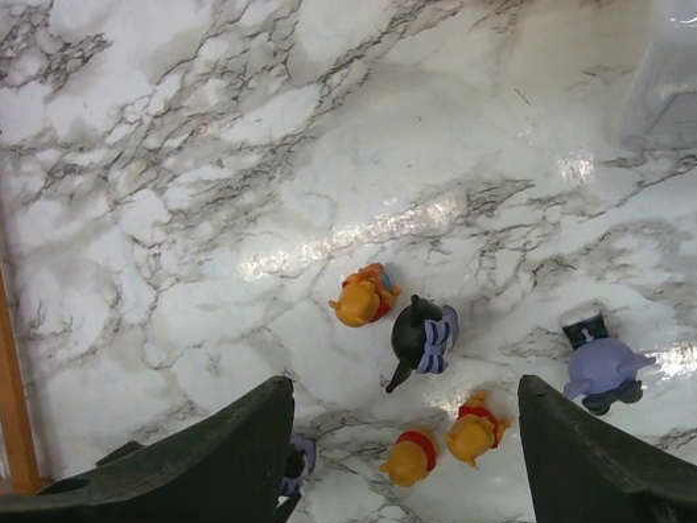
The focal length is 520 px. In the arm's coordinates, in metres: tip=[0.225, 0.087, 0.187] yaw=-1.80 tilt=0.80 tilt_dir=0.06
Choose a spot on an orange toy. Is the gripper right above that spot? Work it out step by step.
Orange toy: pixel (370, 293)
Where the gripper would land: (494, 320)
Error right in the picture ≈ -0.065 m
Error up in the picture ≈ 0.019 m
Picture right, in the arm's axes = (cos(yaw), sin(yaw)) = (cos(-1.80), sin(-1.80)) = (-0.227, -0.974)
Picture up, in the arm's axes = (-sin(yaw), cos(yaw)) = (0.974, -0.227)
Move = error right × picture right + error up × picture up = -0.065 × (-0.227, -0.974) + 0.019 × (0.974, -0.227) = (0.033, 0.059) m
New position = tip + move = (0.225, 0.087) + (0.033, 0.059) = (0.258, 0.146) m
Length of the move = √(0.033² + 0.059²) = 0.068 m
Lined up (within 0.02 m)? 0.068 ≥ 0.02, so no
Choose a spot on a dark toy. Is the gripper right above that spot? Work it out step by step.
Dark toy: pixel (425, 330)
Where the gripper would land: (494, 320)
Error right in the picture ≈ -0.029 m
Error up in the picture ≈ 0.000 m
Picture right, in the arm's axes = (cos(yaw), sin(yaw)) = (cos(-1.80), sin(-1.80)) = (-0.227, -0.974)
Picture up, in the arm's axes = (-sin(yaw), cos(yaw)) = (0.974, -0.227)
Move = error right × picture right + error up × picture up = -0.029 × (-0.227, -0.974) + 0.000 × (0.974, -0.227) = (0.007, 0.028) m
New position = tip + move = (0.225, 0.087) + (0.007, 0.028) = (0.232, 0.115) m
Length of the move = √(0.007² + 0.028²) = 0.029 m
Lined up (within 0.02 m)? 0.029 ≥ 0.02, so no
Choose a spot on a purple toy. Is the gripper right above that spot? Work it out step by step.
Purple toy: pixel (302, 448)
Where the gripper would land: (494, 320)
Error right in the picture ≈ -0.128 m
Error up in the picture ≈ -0.088 m
Picture right, in the arm's axes = (cos(yaw), sin(yaw)) = (cos(-1.80), sin(-1.80)) = (-0.227, -0.974)
Picture up, in the arm's axes = (-sin(yaw), cos(yaw)) = (0.974, -0.227)
Move = error right × picture right + error up × picture up = -0.128 × (-0.227, -0.974) + (-0.088) × (0.974, -0.227) = (-0.057, 0.145) m
New position = tip + move = (0.225, 0.087) + (-0.057, 0.145) = (0.168, 0.232) m
Length of the move = √((-0.057)² + 0.145²) = 0.156 m
Lined up (within 0.02 m)? 0.156 ≥ 0.02, so no
